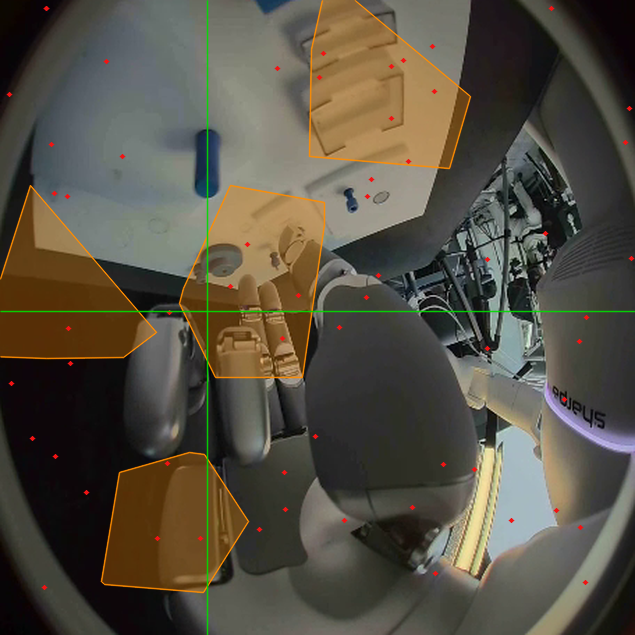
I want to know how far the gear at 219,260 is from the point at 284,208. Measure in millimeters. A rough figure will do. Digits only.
108
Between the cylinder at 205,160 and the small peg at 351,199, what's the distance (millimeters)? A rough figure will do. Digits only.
149
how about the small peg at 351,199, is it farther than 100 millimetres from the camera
Yes.
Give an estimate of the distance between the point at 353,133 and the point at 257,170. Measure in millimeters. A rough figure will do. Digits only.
87
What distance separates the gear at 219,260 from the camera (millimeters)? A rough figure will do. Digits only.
232
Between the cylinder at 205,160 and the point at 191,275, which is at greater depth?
point at 191,275
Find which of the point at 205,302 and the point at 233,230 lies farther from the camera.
point at 205,302
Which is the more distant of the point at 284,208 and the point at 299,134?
point at 284,208
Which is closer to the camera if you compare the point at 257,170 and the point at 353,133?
point at 353,133
